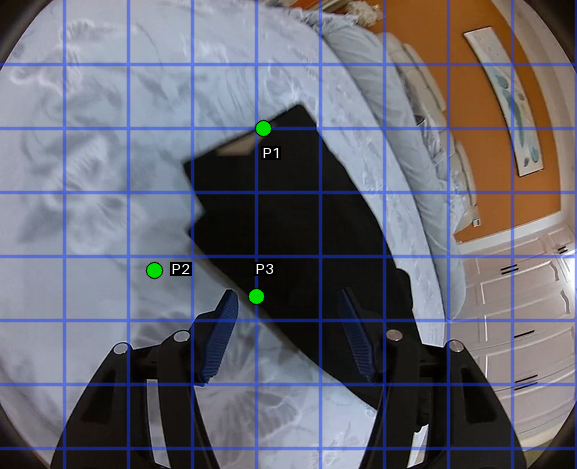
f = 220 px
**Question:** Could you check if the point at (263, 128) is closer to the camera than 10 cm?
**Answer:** no

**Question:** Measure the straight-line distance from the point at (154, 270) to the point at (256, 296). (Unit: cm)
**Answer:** 8.3 cm

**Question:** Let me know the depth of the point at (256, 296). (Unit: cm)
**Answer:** 17.1 cm

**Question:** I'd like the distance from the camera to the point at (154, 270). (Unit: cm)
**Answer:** 11.9 cm

